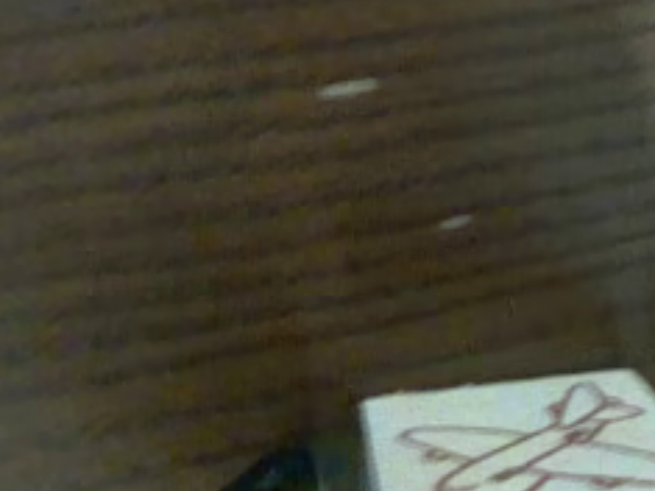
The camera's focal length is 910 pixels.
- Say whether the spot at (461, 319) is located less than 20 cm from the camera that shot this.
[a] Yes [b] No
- a
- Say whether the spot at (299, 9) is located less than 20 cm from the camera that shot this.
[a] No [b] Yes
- b
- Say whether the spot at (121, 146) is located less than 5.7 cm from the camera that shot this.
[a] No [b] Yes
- a
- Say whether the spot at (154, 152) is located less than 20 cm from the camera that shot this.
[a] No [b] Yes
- b
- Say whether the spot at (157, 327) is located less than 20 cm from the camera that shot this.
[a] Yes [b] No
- a
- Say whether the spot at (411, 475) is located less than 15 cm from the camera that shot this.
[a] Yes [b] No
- a
